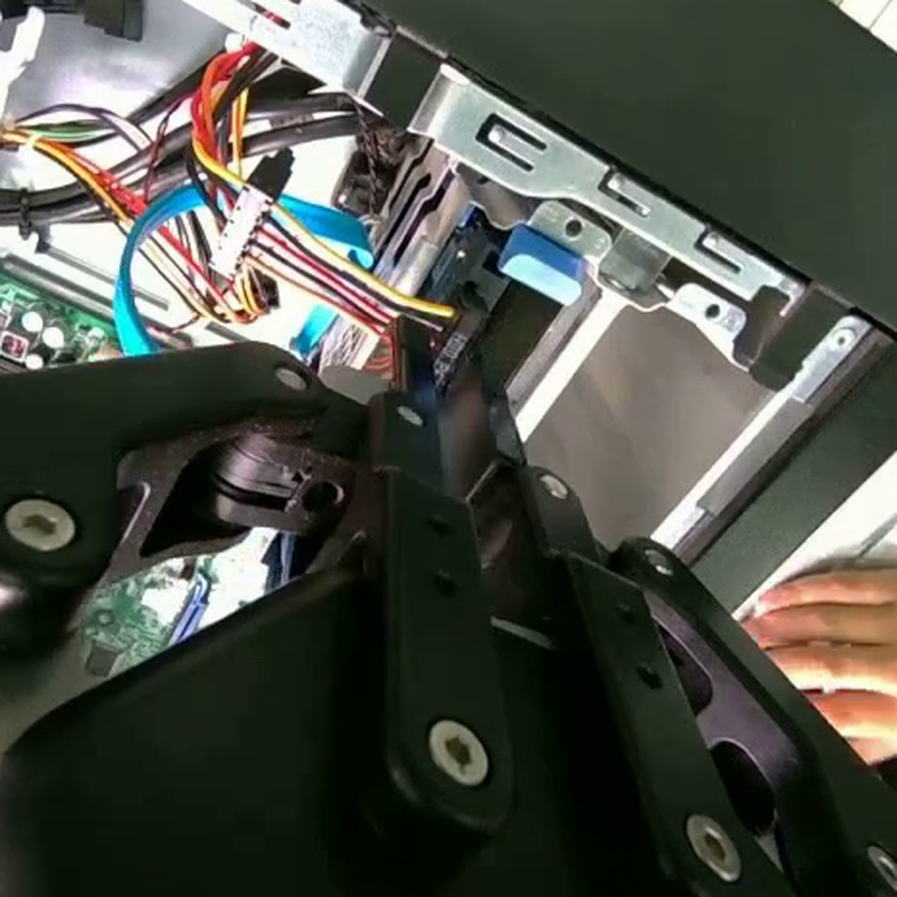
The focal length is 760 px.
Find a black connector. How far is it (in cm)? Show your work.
Position in the image: (112, 12)
Endpoints: (83, 17), (143, 17)
Size in the image = 143 - 83 = 60 px
Physical size ≈ 2.0 cm
Distance from the camera = focal length × physical size / size in the image = 760 × 2.0 / 60 = 25.3 cm
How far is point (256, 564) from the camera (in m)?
0.37
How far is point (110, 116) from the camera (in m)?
0.26
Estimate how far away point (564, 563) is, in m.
0.10
